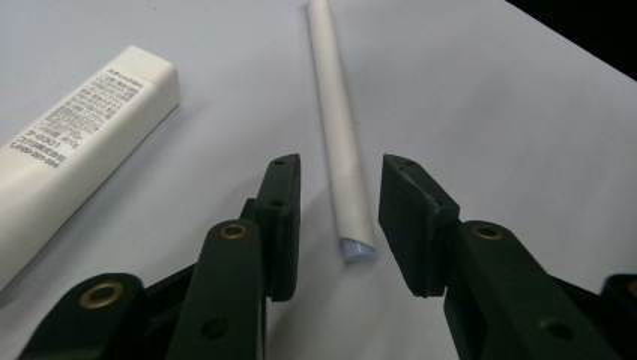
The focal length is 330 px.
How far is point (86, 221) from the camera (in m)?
0.101
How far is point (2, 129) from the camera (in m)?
0.108
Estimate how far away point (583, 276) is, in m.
0.140
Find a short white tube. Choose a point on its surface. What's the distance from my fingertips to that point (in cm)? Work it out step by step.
Where the fingertips would meet: pixel (346, 201), depth ≈ 11.4 cm
Short white tube: pixel (355, 225), depth ≈ 11.0 cm
Forward = object depth - fingertip depth = 11.0 - 11.4 = -0.4 cm
Right of the fingertips ≈ 0.3 cm
Down from the fingertips ≈ 0.8 cm
Distance = √(forward² + right² + down²) = √((-0.4)² + 0.3² + 0.8²) = 0.9 cm
